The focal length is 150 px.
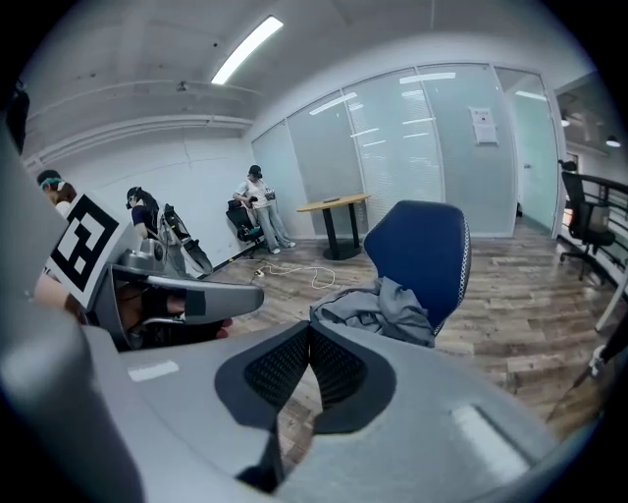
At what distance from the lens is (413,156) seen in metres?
1.500

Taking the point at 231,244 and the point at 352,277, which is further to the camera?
the point at 231,244

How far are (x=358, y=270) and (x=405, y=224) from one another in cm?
116.1

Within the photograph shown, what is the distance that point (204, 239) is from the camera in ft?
7.852

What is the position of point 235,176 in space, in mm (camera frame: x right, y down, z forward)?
(-1592, -1535, 2753)

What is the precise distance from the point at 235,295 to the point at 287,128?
3056 millimetres

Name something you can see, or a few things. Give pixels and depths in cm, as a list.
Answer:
- garment (378, 307): 45.8 cm

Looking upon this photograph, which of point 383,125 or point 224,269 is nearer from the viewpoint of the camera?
point 383,125

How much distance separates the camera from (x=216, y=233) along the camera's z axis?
2.558 meters

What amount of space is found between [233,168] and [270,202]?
131.9cm

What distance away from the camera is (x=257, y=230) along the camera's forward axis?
2786mm

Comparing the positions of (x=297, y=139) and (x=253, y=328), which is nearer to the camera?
(x=253, y=328)

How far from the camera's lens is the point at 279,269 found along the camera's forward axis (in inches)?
79.54

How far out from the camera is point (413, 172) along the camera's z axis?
5.212ft

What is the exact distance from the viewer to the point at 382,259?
591 millimetres

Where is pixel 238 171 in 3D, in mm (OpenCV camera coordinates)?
(-1551, -1661, 2780)

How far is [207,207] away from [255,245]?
121.9 centimetres

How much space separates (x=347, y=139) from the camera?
6.048 ft
